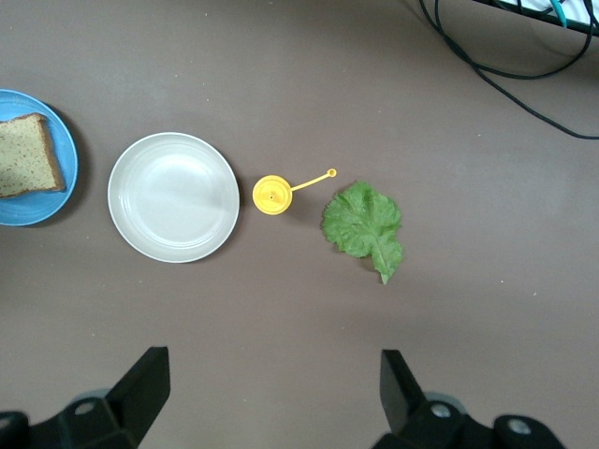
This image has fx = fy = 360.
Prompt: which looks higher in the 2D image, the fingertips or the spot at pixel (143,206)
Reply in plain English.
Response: The spot at pixel (143,206) is higher in the 2D image.

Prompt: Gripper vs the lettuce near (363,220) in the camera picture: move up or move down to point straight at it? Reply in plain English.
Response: Judging by the wrist camera, the tool tip reaches alignment with the lettuce near (363,220) by moving up.

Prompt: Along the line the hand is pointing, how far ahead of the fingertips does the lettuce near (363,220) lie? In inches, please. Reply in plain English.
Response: Along where the gripper points, the separation between its tips and the lettuce near (363,220) is 16.5 inches.

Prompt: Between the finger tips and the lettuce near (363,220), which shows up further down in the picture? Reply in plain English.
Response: The finger tips are further down in the picture.

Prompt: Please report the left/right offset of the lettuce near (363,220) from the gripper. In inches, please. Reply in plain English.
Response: With respect to the gripper tips, the lateral displacement of the lettuce near (363,220) is 4.5 inches right.

